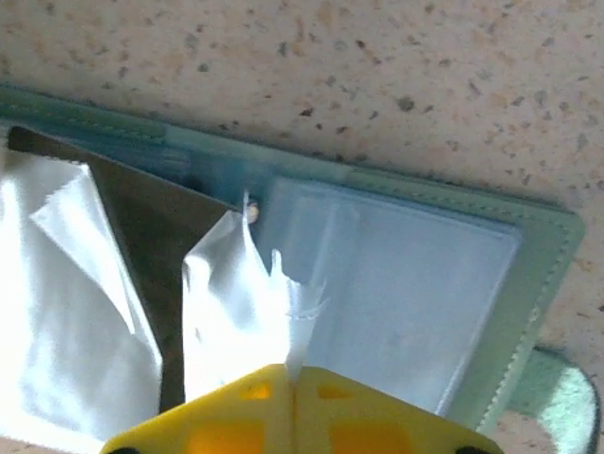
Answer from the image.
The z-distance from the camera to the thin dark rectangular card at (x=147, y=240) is 4.7 inches.
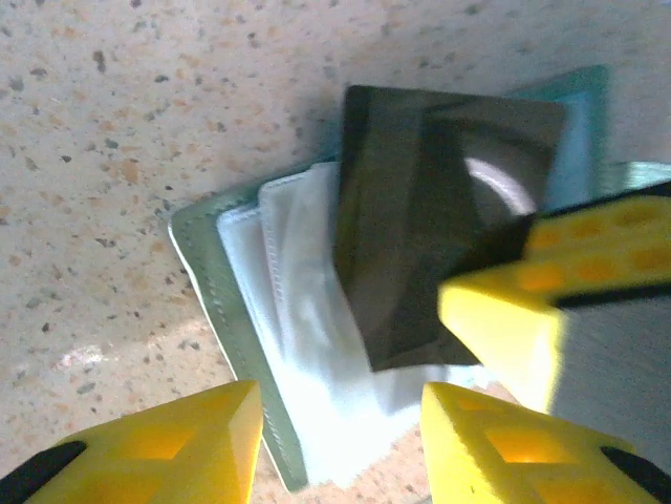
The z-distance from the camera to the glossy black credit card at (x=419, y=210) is 4.2 inches.
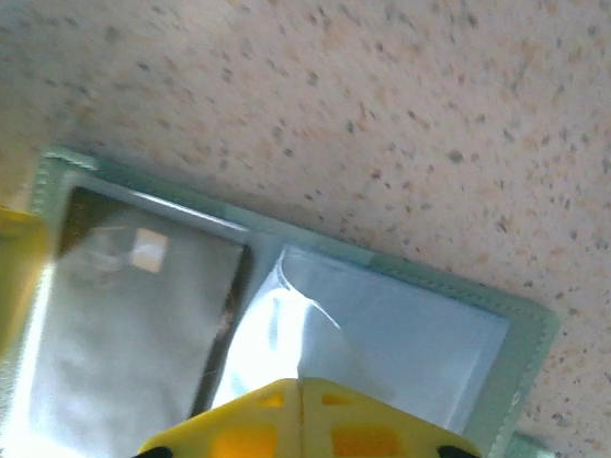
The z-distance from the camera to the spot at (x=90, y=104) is 4.9 inches.
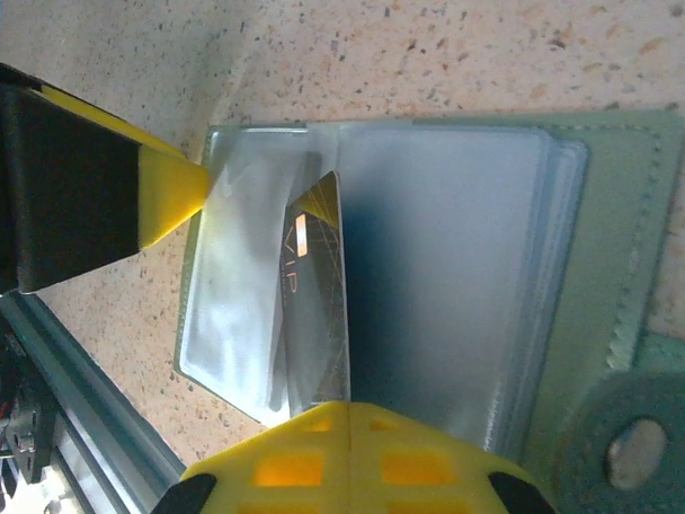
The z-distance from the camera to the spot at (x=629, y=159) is 3.3 inches.
